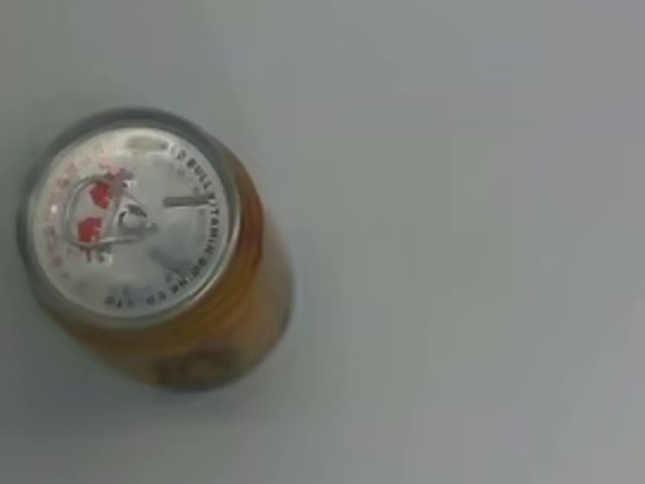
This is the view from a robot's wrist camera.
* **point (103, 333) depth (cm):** 37.0
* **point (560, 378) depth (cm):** 44.0
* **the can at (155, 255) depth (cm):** 37.2
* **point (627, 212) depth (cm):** 45.2
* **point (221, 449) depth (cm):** 44.3
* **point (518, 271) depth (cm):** 45.0
